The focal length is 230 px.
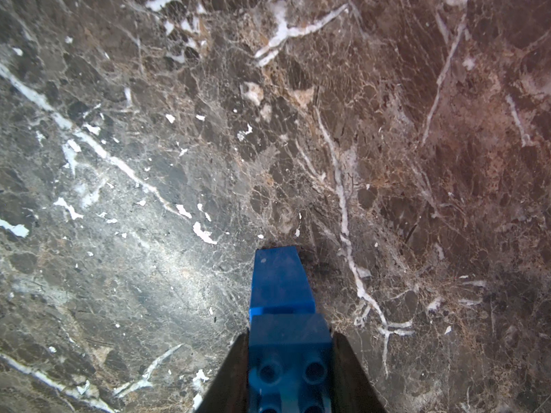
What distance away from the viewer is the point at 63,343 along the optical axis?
18.8 centimetres

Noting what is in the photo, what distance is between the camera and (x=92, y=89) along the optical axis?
0.523 ft

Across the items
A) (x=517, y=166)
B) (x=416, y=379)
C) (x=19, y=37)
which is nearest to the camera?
(x=19, y=37)

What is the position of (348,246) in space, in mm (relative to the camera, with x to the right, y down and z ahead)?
(60, 31, 186)

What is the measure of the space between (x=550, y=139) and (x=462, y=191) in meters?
0.082

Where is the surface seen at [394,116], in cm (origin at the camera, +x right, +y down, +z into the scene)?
(8.9, -6.3, 17.1)

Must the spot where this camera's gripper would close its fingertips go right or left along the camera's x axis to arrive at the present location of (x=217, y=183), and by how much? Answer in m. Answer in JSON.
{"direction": "left", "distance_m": 0.048}

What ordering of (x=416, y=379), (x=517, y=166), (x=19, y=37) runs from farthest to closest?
(x=416, y=379)
(x=517, y=166)
(x=19, y=37)

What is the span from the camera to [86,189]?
6.68 inches

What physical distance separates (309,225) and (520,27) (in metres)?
0.206

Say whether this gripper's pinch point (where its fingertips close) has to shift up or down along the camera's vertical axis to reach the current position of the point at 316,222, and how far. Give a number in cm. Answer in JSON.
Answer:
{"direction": "up", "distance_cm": 4.1}

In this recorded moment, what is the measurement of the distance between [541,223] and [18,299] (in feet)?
1.408

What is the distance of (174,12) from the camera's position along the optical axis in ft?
0.506

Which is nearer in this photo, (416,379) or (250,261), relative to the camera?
(250,261)

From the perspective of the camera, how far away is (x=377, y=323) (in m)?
0.200

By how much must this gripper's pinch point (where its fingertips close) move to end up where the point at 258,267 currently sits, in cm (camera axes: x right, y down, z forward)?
(-1.6, -1.5, 6.0)

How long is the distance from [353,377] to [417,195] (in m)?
0.156

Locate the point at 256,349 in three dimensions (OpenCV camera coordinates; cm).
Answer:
(-0.7, 4.9, 8.4)

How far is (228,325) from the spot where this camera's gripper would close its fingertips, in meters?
0.115

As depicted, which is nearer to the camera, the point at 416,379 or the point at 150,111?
the point at 150,111

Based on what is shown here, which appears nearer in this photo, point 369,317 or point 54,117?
point 54,117

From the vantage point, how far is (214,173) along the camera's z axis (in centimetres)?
17.2

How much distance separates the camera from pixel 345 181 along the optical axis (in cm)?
17.7

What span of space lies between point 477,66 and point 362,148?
102 mm

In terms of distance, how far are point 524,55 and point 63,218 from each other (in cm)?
35.8

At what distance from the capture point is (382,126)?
0.172 meters

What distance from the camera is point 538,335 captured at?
0.692 feet
